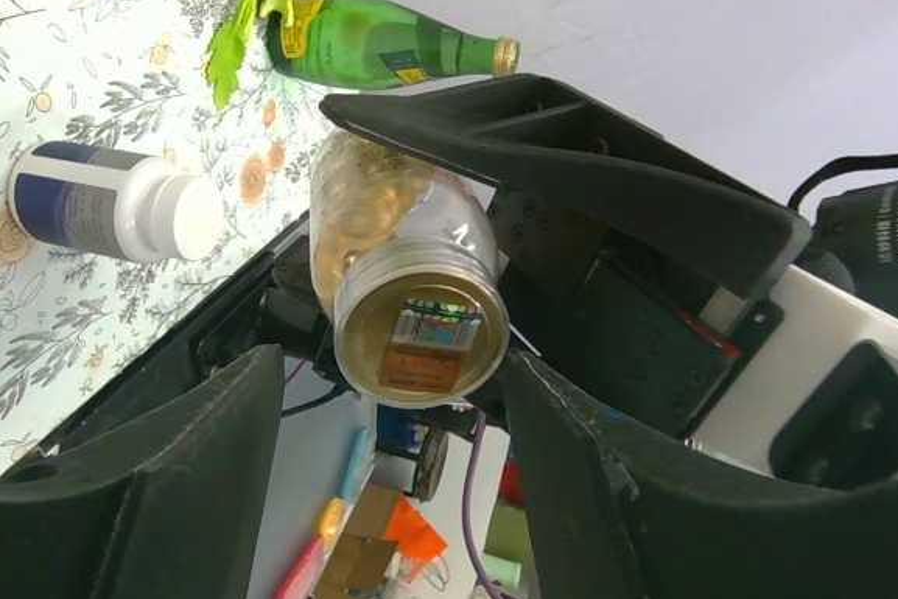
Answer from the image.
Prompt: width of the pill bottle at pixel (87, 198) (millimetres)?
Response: 48 mm

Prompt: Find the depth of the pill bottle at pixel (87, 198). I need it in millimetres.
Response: 264 mm

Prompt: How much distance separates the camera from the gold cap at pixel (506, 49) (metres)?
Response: 0.433 m

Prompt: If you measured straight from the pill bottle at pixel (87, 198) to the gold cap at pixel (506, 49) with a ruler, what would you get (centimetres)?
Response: 30.1 cm

